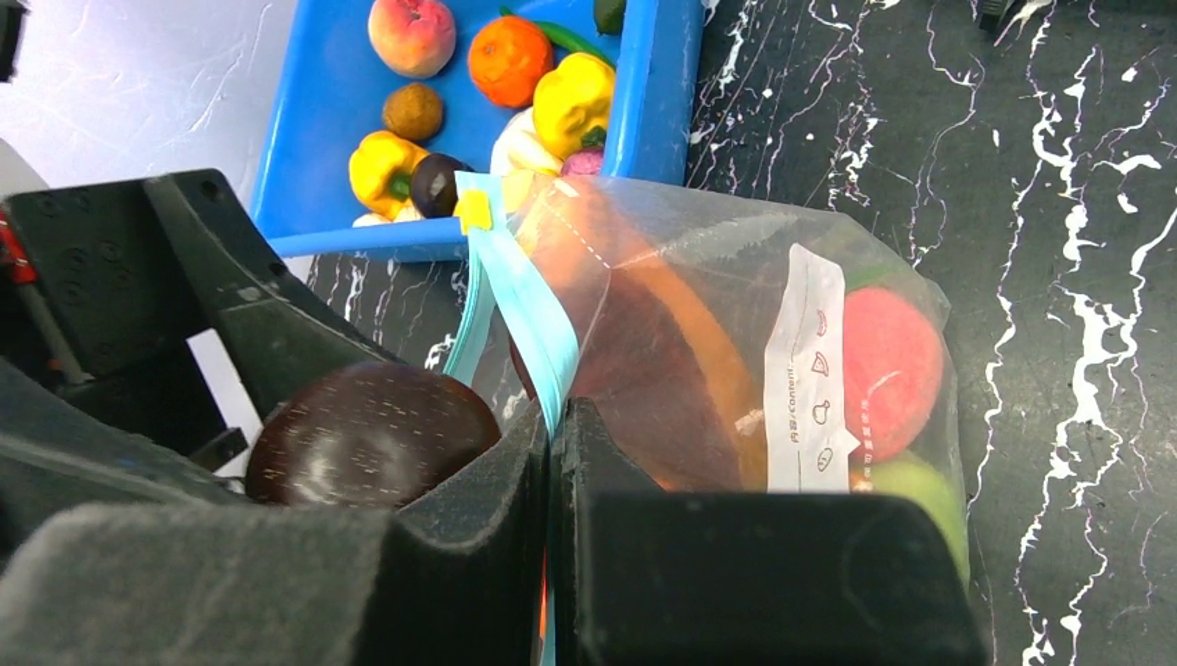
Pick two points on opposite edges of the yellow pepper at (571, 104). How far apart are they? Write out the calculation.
Real size: about 7.5 cm
Opposite edges: (563, 159), (580, 53)
Size in pixels = sqrt((580 - 563)^2 + (159 - 53)^2) = 107 px
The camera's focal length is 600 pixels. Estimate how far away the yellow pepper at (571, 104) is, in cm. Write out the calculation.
Distance from the camera = focal length * real size / size in pixels = 600 * 7.5 / 107 = 42.1 cm
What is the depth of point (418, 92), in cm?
57.0
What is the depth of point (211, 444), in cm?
19.7
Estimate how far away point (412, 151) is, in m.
0.544
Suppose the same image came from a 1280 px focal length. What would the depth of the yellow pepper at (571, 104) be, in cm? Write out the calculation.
Distance from the camera = focal length * real size / size in pixels = 1280 * 7.5 / 107 = 89.7 cm
